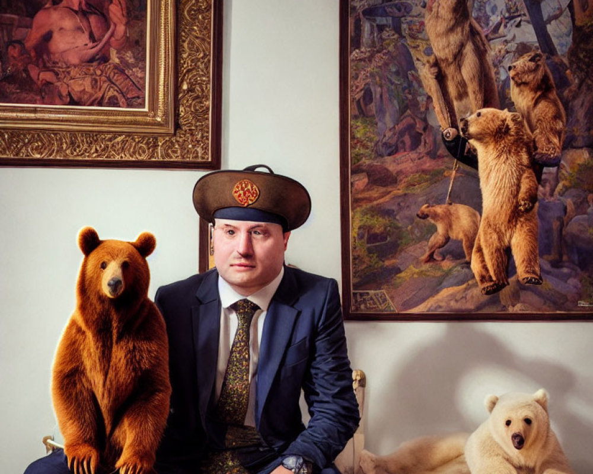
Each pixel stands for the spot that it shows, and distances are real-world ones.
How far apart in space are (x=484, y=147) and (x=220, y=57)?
53.8 inches

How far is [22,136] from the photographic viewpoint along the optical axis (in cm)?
222

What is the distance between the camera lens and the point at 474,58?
7.95 ft

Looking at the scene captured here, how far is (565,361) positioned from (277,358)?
1.65 m

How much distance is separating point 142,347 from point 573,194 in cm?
220

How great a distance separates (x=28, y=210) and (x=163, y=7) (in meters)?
1.14

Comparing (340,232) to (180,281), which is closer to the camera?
(180,281)

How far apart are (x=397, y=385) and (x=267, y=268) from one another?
1.17 metres

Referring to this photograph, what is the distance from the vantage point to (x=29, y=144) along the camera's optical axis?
222cm

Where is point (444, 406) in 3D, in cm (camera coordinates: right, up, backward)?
(71, -82, -233)

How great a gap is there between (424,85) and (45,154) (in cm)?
184

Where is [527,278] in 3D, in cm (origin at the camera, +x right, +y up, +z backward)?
(114, -21, -239)

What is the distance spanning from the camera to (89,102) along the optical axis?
226cm

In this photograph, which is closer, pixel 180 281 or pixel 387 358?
pixel 180 281

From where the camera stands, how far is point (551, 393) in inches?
93.3

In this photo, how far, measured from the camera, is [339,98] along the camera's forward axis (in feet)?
7.83

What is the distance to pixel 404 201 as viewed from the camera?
238 cm

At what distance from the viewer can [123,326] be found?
4.18 feet

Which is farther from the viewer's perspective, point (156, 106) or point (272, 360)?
point (156, 106)

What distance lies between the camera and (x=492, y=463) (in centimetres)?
184

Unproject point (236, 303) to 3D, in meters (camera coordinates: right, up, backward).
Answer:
(-0.20, -0.21, -1.58)
